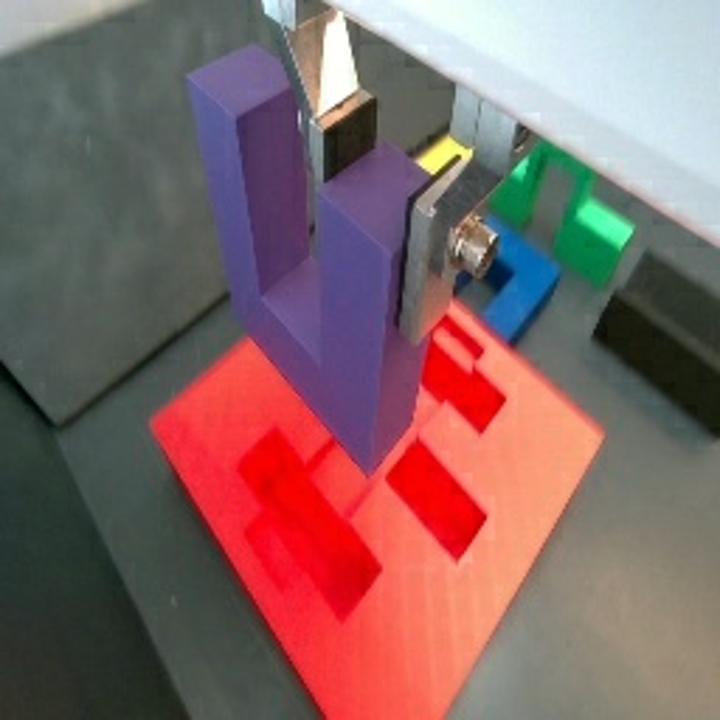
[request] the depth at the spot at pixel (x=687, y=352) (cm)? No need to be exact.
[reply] Roughly 36 cm
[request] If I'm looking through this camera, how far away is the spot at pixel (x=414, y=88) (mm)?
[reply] Roughly 559 mm
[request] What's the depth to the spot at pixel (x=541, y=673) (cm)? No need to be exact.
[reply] Roughly 29 cm
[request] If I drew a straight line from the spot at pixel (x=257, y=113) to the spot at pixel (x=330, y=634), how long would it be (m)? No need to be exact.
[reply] Roughly 0.20 m
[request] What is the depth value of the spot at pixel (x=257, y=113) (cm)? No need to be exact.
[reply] Roughly 16 cm
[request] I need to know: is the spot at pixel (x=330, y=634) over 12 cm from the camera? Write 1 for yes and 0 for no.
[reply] 1
